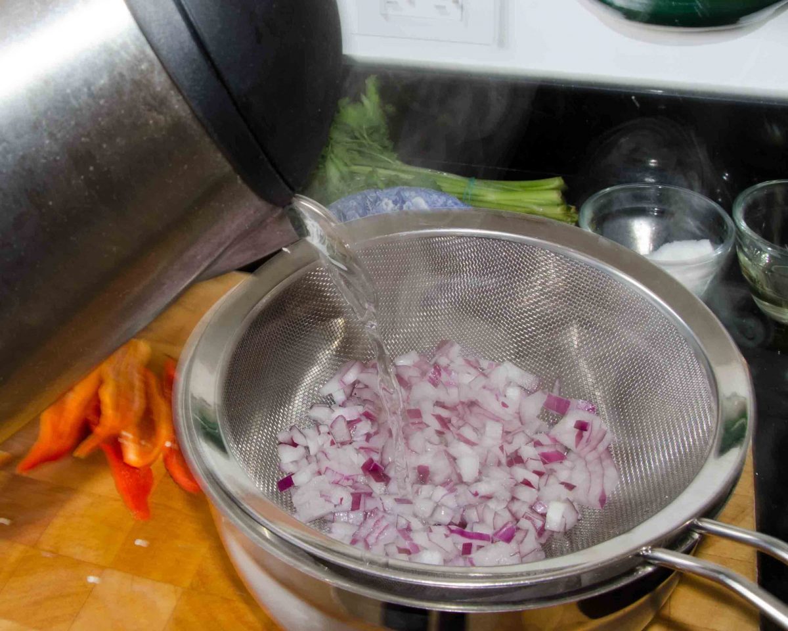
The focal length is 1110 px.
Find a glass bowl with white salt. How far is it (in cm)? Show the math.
Position in the image: (666, 229)
Endpoints: (588, 198), (729, 256)
Size in the image = √((729 - 588)² + (256 - 198)²) = 152 px
Actual size ≈ 8.1 cm
Depth = focal length × actual size / size in the image = 1110 × 8.1 / 152 = 59.2 cm
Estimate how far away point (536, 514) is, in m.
0.479
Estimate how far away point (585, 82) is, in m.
0.579
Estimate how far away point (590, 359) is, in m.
0.532
